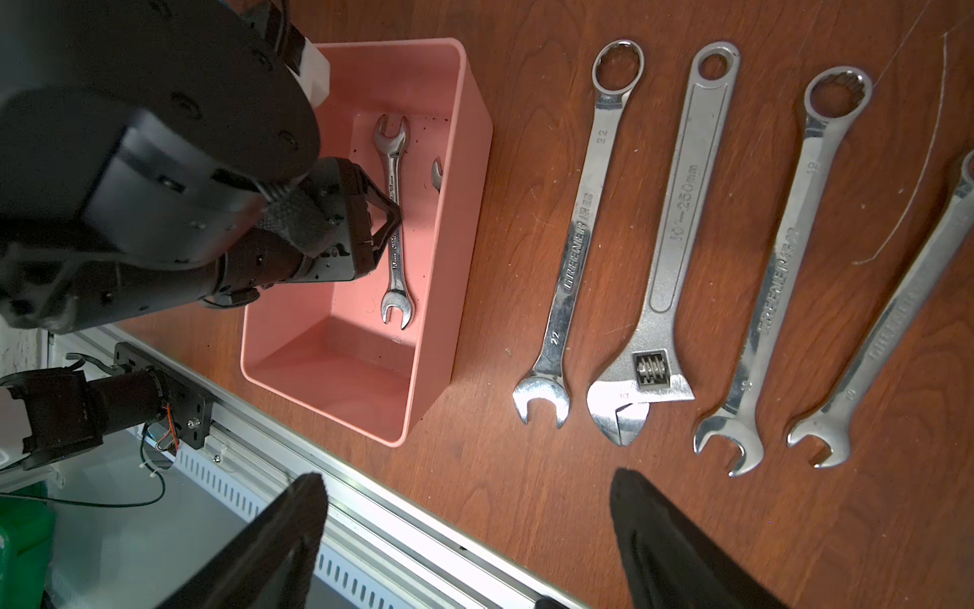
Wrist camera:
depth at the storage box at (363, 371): 12 inches
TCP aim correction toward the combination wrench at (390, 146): 3 inches left and 3 inches up
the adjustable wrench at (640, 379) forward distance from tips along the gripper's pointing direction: 5 inches
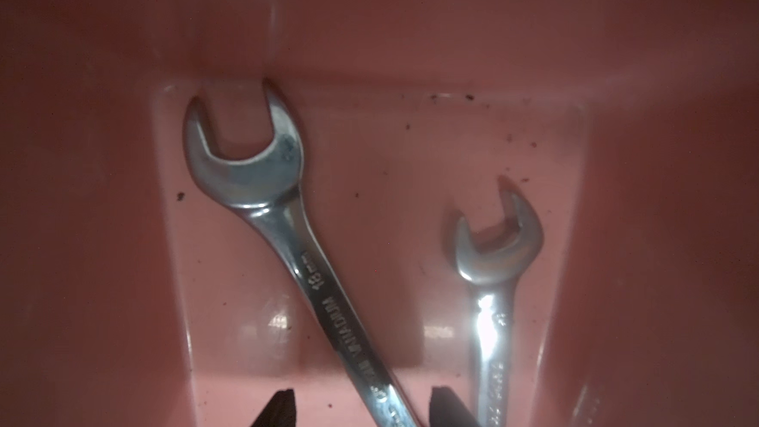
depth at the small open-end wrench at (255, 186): 4 inches
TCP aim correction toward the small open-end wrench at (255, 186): 1 inch left and 2 inches up
